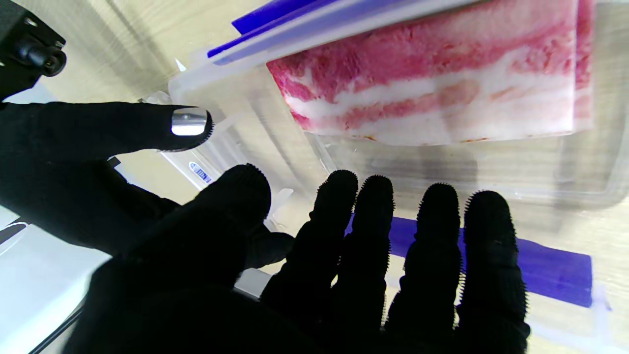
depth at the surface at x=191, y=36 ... 189 mm
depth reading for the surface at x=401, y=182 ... 177 mm
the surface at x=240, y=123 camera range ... 228 mm
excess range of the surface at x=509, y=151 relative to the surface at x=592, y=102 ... 29 mm
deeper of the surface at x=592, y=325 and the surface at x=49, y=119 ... the surface at x=592, y=325
